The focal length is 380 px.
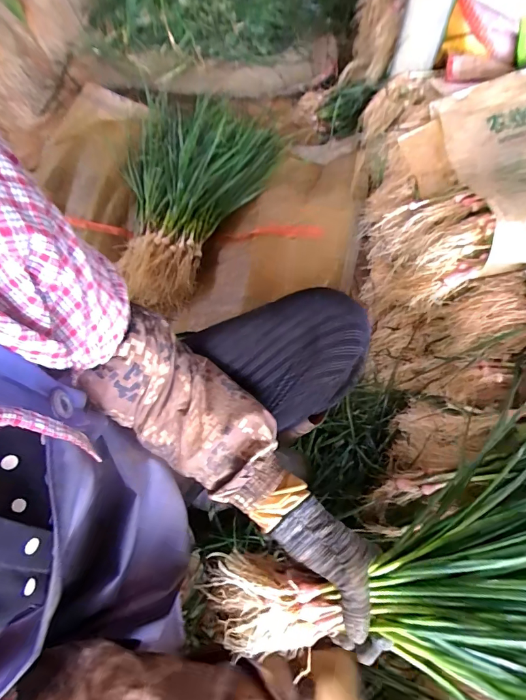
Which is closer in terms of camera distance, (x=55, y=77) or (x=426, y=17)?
(x=426, y=17)

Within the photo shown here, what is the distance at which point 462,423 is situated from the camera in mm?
578

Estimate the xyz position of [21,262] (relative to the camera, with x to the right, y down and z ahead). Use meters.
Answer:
(-0.129, -0.046, 0.203)

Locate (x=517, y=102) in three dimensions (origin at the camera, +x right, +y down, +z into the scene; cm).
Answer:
(44.7, -43.6, 67.1)

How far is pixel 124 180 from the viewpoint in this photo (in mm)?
911

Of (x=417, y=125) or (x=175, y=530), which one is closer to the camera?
(x=175, y=530)

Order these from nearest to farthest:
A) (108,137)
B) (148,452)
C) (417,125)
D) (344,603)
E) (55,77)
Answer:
1. (344,603)
2. (148,452)
3. (417,125)
4. (108,137)
5. (55,77)

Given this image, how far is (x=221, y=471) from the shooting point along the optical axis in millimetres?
380

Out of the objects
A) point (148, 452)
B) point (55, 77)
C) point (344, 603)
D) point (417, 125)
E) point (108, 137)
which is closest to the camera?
point (344, 603)

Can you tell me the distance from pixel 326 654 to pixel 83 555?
0.285 metres

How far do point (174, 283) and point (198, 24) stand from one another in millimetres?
1064

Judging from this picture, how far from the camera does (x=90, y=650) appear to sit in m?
0.303

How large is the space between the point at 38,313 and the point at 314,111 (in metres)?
1.174

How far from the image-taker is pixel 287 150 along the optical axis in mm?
1001

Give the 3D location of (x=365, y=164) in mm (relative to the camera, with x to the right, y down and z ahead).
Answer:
(227, -411, 845)

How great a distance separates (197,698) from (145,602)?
0.100 m

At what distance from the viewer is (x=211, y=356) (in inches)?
16.83

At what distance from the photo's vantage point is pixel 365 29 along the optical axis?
988 millimetres

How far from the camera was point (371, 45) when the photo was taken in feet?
3.244

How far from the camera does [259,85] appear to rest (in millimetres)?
1230

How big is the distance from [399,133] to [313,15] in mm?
1159

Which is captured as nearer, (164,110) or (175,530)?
(175,530)

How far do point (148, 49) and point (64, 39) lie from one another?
0.256 metres
